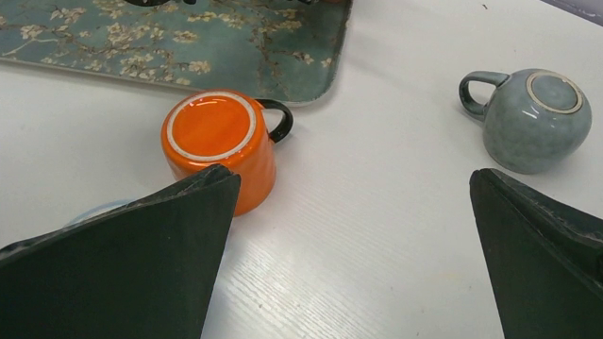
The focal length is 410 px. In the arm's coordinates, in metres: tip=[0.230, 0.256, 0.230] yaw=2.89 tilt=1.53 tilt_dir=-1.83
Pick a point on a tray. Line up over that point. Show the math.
Tray: at (247, 42)
Where the gripper would land: (335, 316)
Offset right in the picture ≈ -0.119 m
Offset up in the picture ≈ 0.303 m
Picture right, in the arm's axes = (cos(yaw), sin(yaw)) = (cos(2.89), sin(2.89)) = (-0.969, 0.249)
Picture up, in the arm's axes = (-sin(yaw), cos(yaw)) = (-0.249, -0.969)
Move = offset right * picture right + offset up * picture up = -0.119 * (-0.969, 0.249) + 0.303 * (-0.249, -0.969) = (0.040, -0.323) m
Target = tip + move = (0.230, 0.256) + (0.040, -0.323) = (0.270, -0.067) m
Length of the move = sqrt(0.040^2 + (-0.323)^2) = 0.325 m
Lined up before the move (within 0.02 m)? 0.325 >= 0.02, so no
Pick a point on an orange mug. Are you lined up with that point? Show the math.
Orange mug: at (214, 131)
Where the gripper would land: (335, 316)
Offset right in the picture ≈ -0.104 m
Offset up in the picture ≈ 0.117 m
Picture right, in the arm's axes = (cos(yaw), sin(yaw)) = (cos(2.89), sin(2.89)) = (-0.969, 0.249)
Picture up, in the arm's axes = (-sin(yaw), cos(yaw)) = (-0.249, -0.969)
Move = offset right * picture right + offset up * picture up = -0.104 * (-0.969, 0.249) + 0.117 * (-0.249, -0.969) = (0.072, -0.139) m
Target = tip + move = (0.230, 0.256) + (0.072, -0.139) = (0.302, 0.117) m
Length of the move = sqrt(0.072^2 + (-0.139)^2) = 0.157 m
Lined up (within 0.02 m)? 0.157 >= 0.02, so no
